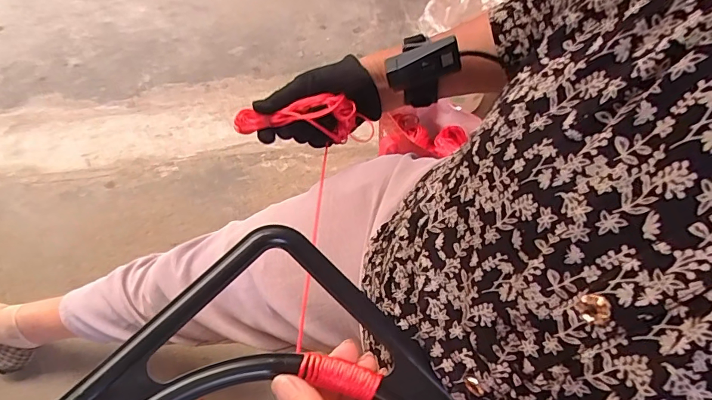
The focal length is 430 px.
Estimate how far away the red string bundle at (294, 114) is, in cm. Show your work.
Endpoints: (236, 132), (357, 114)
Actual size ≈ 13.7 cm
Size in pixels = √((357 − 236)² + (132 − 114)²) = 122 px
Depth = focal length × actual size ÷ size in pixels = 430 × 13.7 ÷ 122 = 48.3 cm
